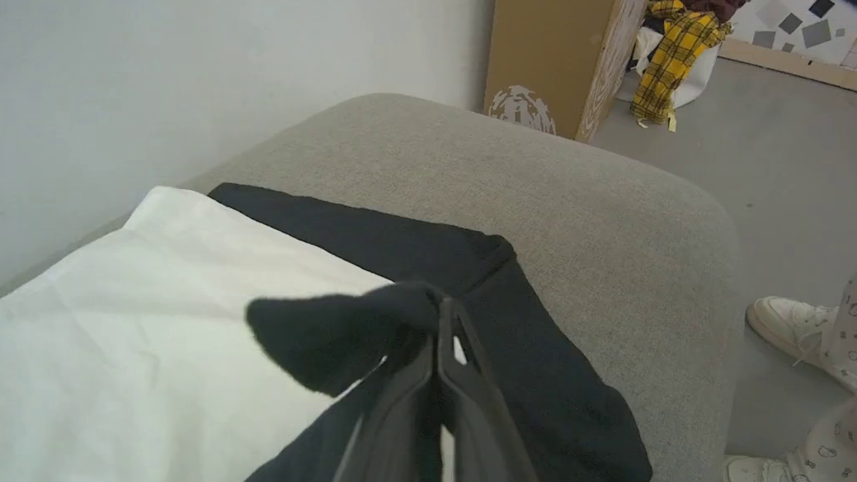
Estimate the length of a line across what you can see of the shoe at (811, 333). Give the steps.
True size ≈ 10.3 cm
Edge pixels: (799, 361), (824, 307)
Apparent size = √((824 - 799)² + (361 - 307)²) = 60 px
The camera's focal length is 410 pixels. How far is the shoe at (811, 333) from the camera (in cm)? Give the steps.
Distance = focal length · true size / apparent size = 410 · 10.3 / 60 = 70.4 cm
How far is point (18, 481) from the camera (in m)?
0.192
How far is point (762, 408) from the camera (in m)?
0.625
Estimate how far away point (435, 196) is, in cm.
37.8
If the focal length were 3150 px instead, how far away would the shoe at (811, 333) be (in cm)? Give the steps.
Distance = focal length · true size / apparent size = 3150 · 10.3 / 60 = 540.8 cm
